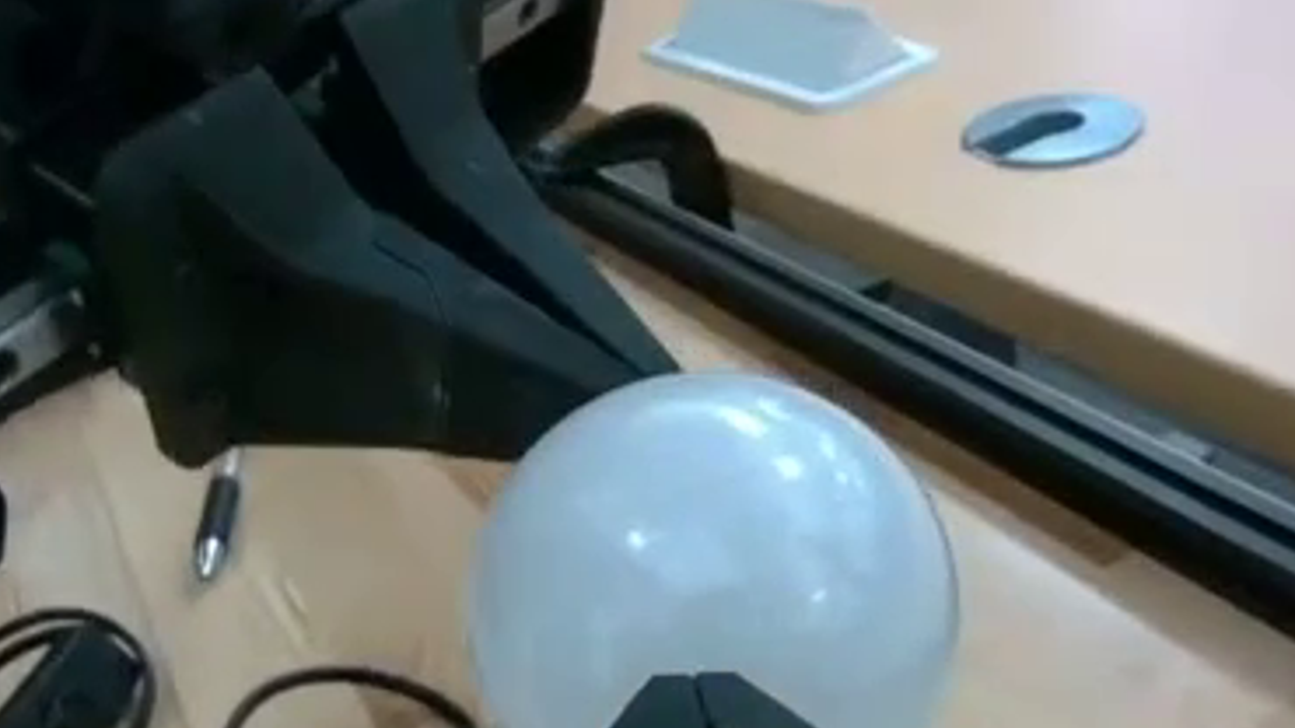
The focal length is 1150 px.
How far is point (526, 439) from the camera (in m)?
0.164
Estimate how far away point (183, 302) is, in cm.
15.2
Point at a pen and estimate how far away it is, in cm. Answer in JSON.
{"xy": [222, 498], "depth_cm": 41.5}
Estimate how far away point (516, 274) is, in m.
0.162
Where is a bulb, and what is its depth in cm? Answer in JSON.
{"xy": [712, 533], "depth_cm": 12.8}
